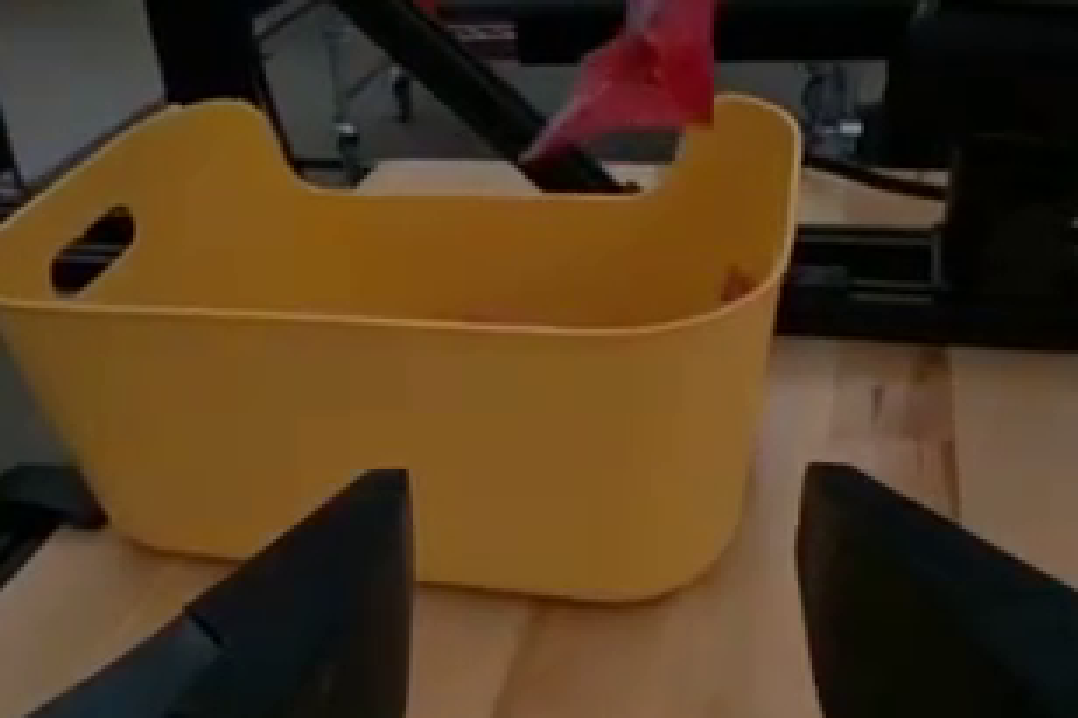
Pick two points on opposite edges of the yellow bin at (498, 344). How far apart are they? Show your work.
True span ≈ 23.8 cm
Edge pixels: (16, 357), (769, 347)
Span in the image = √((769 − 16)² + (357 − 347)²) = 753 px
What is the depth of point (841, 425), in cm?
45.1
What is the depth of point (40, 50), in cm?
368.6
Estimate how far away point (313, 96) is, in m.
3.059
